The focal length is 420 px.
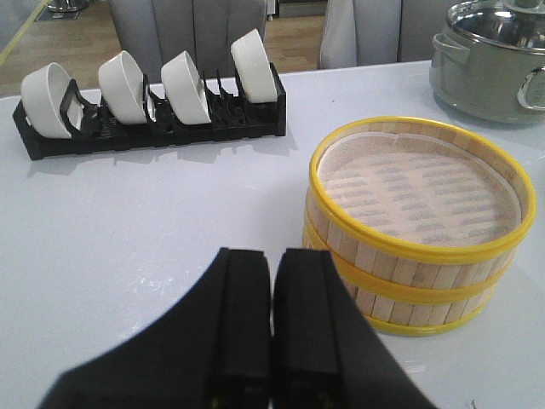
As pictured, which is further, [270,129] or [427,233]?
[270,129]

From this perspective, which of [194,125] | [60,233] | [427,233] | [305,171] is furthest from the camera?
[194,125]

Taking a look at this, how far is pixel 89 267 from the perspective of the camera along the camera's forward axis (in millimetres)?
493

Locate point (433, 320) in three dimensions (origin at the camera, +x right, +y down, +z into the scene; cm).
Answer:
(15.8, 13.3, 41.5)

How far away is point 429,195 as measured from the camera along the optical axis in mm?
455

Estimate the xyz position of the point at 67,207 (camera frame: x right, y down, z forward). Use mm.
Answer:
(-279, 29, 571)

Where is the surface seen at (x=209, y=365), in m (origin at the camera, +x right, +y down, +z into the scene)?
(-0.010, 0.029, 0.069)

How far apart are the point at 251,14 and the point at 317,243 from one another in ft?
3.507

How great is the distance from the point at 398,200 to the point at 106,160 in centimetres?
44.7

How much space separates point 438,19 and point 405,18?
79 millimetres

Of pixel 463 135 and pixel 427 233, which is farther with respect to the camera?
pixel 463 135

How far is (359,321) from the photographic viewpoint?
85 millimetres

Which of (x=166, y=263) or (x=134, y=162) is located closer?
(x=166, y=263)

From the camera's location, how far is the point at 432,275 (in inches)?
14.44

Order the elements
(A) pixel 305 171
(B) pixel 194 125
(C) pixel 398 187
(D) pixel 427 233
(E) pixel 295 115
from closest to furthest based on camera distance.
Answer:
(D) pixel 427 233 → (C) pixel 398 187 → (A) pixel 305 171 → (B) pixel 194 125 → (E) pixel 295 115

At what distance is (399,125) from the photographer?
0.514 meters

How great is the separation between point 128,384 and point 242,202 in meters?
0.520

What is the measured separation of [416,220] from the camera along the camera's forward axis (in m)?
0.425

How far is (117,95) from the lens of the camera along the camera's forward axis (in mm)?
628

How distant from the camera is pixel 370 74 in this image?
2.926ft

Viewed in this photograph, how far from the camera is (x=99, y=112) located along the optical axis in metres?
0.714

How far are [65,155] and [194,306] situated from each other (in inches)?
25.96

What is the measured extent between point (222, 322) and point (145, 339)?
0.049ft
